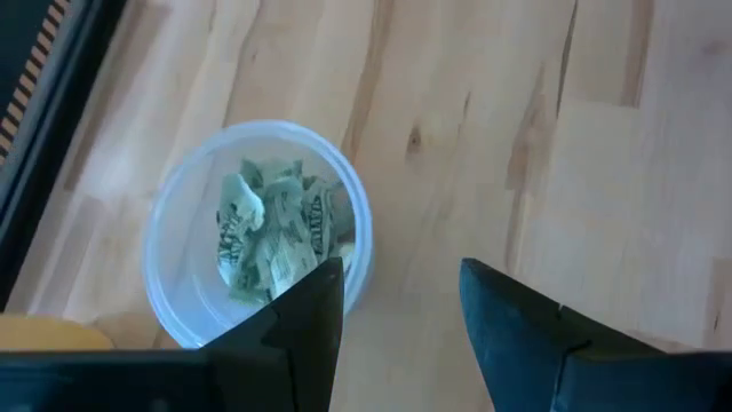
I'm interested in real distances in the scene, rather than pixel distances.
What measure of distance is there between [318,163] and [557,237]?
0.14 meters

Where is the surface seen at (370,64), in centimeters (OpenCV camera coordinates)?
(0.0, -10.2, 26.1)

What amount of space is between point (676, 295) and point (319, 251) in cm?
19.0

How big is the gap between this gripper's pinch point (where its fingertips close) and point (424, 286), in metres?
0.12

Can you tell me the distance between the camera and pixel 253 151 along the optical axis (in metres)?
0.17

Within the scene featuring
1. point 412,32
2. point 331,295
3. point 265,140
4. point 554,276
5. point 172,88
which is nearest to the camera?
point 331,295

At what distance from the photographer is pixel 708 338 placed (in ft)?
0.62

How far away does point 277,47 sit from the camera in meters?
0.28

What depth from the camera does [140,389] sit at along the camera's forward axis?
3.6 centimetres

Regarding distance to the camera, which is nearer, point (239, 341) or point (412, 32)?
point (239, 341)

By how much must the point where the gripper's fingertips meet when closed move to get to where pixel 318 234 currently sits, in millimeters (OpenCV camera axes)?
(-34, -8, 64)

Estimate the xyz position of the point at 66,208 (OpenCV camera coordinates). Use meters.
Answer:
(-0.238, 0.000, 0.288)

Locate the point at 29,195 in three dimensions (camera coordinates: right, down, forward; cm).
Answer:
(-26.4, -1.1, 28.4)

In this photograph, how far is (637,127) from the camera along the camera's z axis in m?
0.22

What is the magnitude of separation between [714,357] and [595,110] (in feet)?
0.74

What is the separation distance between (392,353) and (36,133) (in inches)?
12.59

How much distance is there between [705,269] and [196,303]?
25.9cm

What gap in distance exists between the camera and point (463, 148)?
0.771ft

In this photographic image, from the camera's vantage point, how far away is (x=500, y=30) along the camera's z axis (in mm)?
246

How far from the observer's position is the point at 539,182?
0.22m

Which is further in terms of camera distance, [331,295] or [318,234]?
[318,234]

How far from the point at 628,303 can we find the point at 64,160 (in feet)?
1.35

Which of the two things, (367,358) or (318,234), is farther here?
(367,358)

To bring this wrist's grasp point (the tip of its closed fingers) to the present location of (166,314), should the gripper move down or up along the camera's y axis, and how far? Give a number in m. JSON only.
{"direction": "down", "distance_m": 0.026}

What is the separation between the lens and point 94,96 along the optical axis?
1.003 feet

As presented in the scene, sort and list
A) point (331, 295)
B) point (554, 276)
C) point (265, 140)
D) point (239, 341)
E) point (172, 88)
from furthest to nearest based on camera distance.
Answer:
point (172, 88)
point (554, 276)
point (265, 140)
point (331, 295)
point (239, 341)

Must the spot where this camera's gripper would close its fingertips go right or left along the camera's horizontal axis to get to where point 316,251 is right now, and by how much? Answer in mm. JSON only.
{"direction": "left", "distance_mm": 35}
